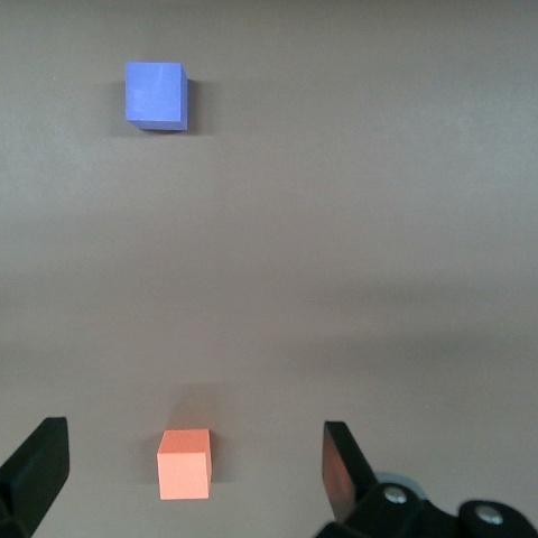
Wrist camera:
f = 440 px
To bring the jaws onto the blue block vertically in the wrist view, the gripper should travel 8.6 inches up.
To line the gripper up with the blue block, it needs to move 2.4 inches to the left.
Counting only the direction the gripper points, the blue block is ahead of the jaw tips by 12.6 inches.
